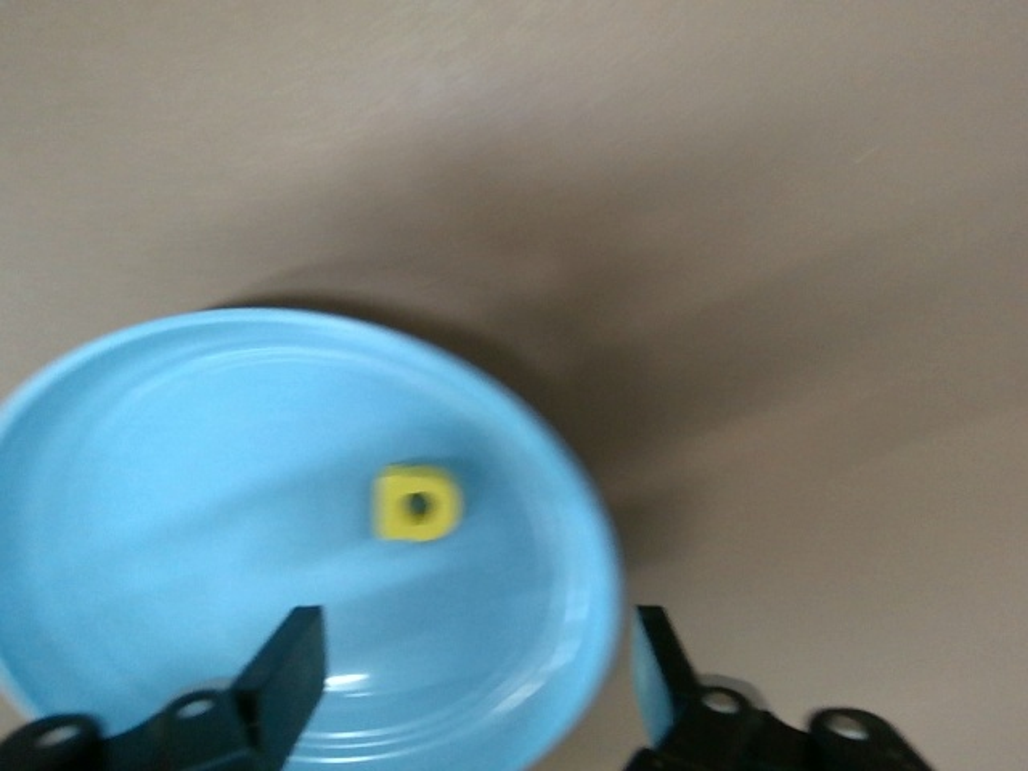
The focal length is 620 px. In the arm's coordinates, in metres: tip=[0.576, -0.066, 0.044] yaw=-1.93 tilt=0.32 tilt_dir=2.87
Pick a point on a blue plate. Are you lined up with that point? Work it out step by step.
Blue plate: at (163, 484)
Going straight down, the gripper lands at: (483, 527)
Offset right in the image ≈ -0.101 m
Offset up in the image ≈ 0.020 m
Image right, in the arm's axes = (cos(yaw), sin(yaw)) = (cos(-1.93), sin(-1.93)) = (-0.352, -0.936)
Image up, in the arm's axes = (-sin(yaw), cos(yaw)) = (0.936, -0.352)
Move = offset right · image right + offset up · image up = -0.101 · (-0.352, -0.936) + 0.020 · (0.936, -0.352) = (0.054, 0.087) m
Target = tip + move = (0.576, -0.066) + (0.054, 0.087) = (0.630, 0.021) m
Length of the move = √(0.054² + 0.087²) = 0.102 m
Lined up (within 0.02 m)? 0.102 ≥ 0.02, so no
